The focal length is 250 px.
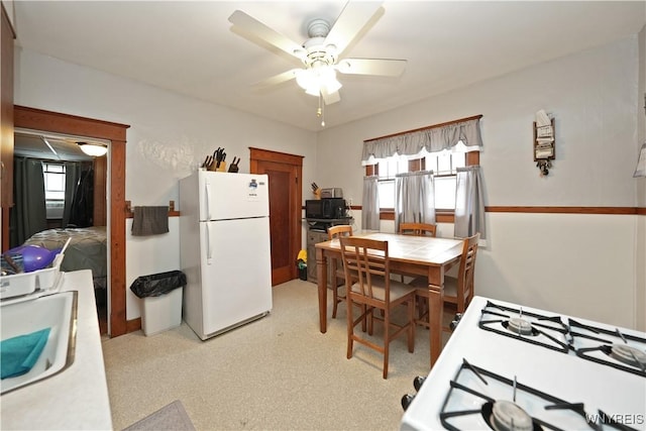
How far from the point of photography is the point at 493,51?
2166 mm

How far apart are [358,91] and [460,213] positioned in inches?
70.2

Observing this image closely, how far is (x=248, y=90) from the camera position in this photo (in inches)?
111

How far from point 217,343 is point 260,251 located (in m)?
0.96

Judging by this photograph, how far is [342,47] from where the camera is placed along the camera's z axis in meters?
1.58

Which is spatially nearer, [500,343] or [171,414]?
[500,343]

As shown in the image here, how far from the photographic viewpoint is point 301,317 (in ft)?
9.35

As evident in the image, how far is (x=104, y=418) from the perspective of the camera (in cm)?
53

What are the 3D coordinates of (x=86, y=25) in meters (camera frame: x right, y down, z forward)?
(-1.69, -1.36, 1.81)

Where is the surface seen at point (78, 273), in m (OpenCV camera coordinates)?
(-1.56, 0.37, 1.61)

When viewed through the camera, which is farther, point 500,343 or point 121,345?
point 121,345

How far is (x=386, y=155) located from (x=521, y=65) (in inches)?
62.0

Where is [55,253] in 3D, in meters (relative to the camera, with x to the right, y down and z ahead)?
(-1.44, 0.21, 1.37)

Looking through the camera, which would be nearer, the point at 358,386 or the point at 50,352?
the point at 50,352

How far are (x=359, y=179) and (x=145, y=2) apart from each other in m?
2.89

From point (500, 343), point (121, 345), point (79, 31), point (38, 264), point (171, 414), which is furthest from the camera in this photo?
point (121, 345)

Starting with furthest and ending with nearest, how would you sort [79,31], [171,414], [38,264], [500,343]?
[79,31] > [171,414] > [38,264] > [500,343]

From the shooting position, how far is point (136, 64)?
90.1 inches

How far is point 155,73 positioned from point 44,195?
467 cm

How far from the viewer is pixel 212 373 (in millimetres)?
1945

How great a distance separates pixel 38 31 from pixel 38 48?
12.0 inches

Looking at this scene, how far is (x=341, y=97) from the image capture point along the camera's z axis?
3037 mm

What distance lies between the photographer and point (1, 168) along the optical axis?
4.70 ft
